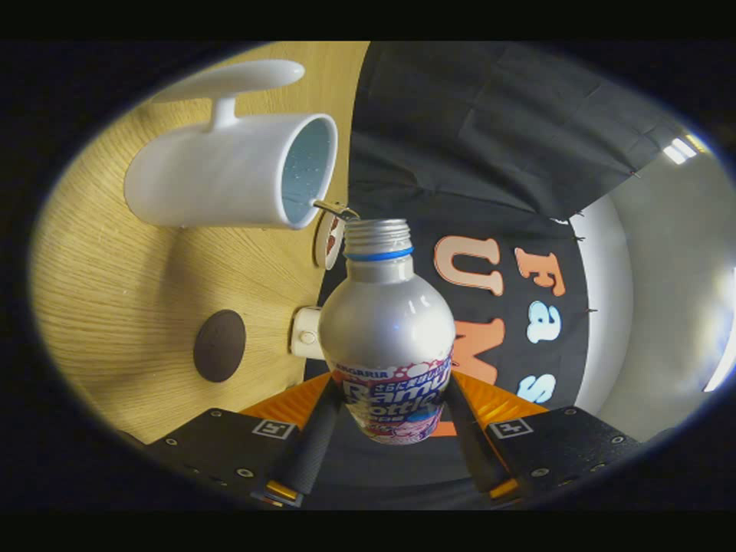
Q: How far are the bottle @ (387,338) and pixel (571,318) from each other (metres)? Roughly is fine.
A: My estimate is 1.35 m.
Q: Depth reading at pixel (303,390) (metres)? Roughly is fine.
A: Roughly 0.11 m from the viewpoint.
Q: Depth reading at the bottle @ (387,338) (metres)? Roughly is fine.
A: It's 0.09 m away.
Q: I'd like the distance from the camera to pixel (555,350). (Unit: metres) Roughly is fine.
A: 0.88 m or so.
